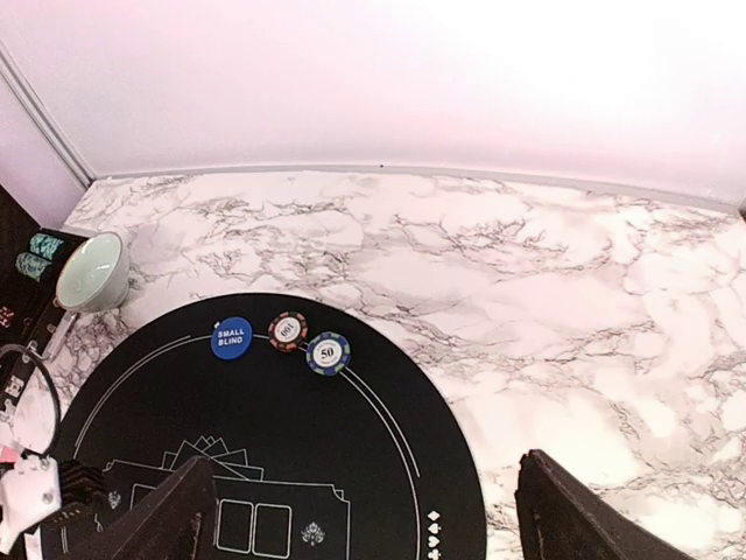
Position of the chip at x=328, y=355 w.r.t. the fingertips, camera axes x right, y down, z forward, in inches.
-1.3, 0.7, 10.2
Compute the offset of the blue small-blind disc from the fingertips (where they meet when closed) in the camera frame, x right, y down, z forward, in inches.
-5.4, 0.4, 12.1
